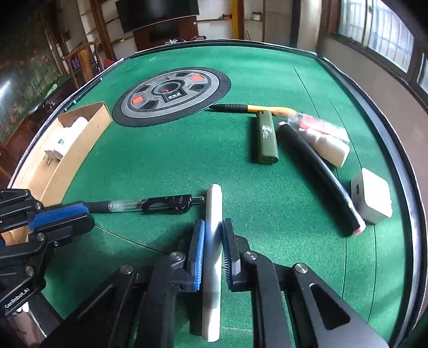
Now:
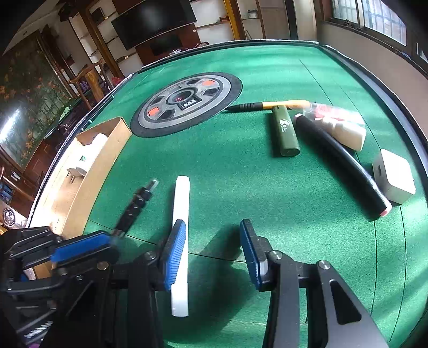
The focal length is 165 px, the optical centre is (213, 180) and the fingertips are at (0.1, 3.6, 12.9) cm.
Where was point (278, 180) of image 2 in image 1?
[252, 186]
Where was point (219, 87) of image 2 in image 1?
[207, 83]
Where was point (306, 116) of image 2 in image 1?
[290, 125]
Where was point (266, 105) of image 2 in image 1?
[251, 108]
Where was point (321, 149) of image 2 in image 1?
[301, 160]
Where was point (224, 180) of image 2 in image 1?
[198, 180]
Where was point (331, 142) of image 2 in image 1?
[312, 154]
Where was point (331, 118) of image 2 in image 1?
[315, 131]
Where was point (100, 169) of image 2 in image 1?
[77, 154]
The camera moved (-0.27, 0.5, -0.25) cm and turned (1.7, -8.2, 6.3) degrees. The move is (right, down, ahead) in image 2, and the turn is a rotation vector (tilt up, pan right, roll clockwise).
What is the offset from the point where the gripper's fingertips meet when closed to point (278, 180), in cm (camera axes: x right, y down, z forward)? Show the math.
Same point in image 1: (252, 186)
Lens distortion: small
Without the rotation = (252, 186) rotated by (-1.7, 8.2, -6.3) degrees = (279, 185)
Disparity in y = 185 - 180 = 5 px, too small to triangulate
Depth ≈ 14.3 cm
Right of the camera ≈ 6.0 cm
Down from the camera ≈ 0.0 cm
Offset = (right, down, depth) - fingertips = (6.0, 0.0, 14.3) - (0.1, 3.6, 12.9) = (5.9, -3.6, 1.4) cm
Between the fingers? no
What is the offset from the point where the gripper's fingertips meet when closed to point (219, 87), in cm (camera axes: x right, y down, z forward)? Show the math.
Same point in image 1: (207, 83)
Lens distortion: too large to triangulate
Depth ≈ 27.1 cm
Right of the camera ≈ 1.1 cm
Down from the camera ≈ -17.3 cm
Offset = (right, down, depth) - fingertips = (1.1, -17.3, 27.1) - (0.1, 3.6, 12.9) = (1.0, -20.9, 14.2) cm
Between the fingers? no
